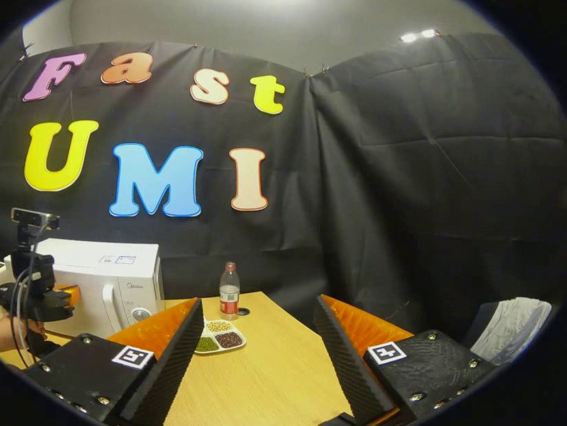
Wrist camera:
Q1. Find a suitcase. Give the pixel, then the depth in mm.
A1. not in the image

Q2. i need the depth for the surface at (154, 281)
In mm, please. Just the number.
A2. 390

Q3. Do you see a white divided food tray anywhere? Answer yes or no.
A3. yes

Q4. I want to know how far the surface at (198, 251) is from the camera. In mm, please. Just the number.
A4. 759

